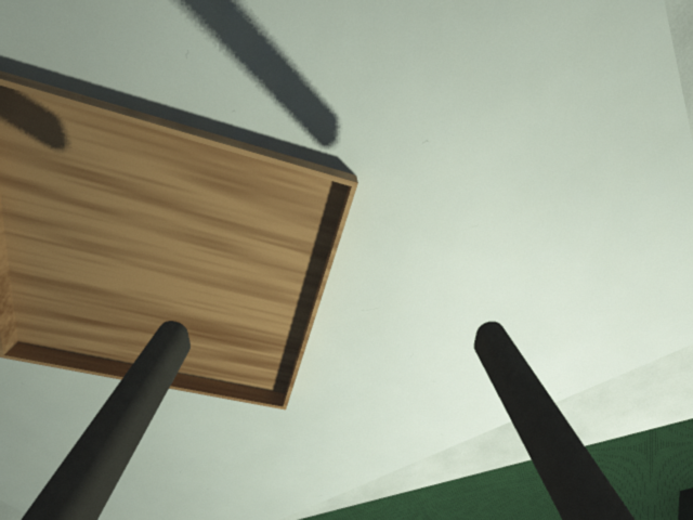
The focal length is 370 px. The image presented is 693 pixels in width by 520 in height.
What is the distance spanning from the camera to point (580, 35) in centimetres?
14.1

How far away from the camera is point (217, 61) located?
0.465 ft

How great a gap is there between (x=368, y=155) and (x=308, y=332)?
0.090 meters

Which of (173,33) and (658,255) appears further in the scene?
(658,255)

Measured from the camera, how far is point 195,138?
0.466 ft

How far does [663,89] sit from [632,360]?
151 mm

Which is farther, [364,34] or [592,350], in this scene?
[592,350]

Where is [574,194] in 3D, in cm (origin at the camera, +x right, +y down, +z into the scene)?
(10.5, -3.0, 17.0)

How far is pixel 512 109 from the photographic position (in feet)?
0.501

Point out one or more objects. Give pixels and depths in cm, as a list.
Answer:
- tray (158, 244): 17.2 cm

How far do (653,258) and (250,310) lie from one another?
20.7cm

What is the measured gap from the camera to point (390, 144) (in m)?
0.158

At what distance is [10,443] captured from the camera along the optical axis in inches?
9.23

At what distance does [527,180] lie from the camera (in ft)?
0.547

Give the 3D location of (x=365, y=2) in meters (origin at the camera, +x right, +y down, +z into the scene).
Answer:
(0.007, -0.094, 0.135)

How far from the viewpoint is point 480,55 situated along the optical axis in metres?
0.144

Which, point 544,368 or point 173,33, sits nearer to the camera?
point 173,33

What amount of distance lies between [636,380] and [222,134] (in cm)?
27.2
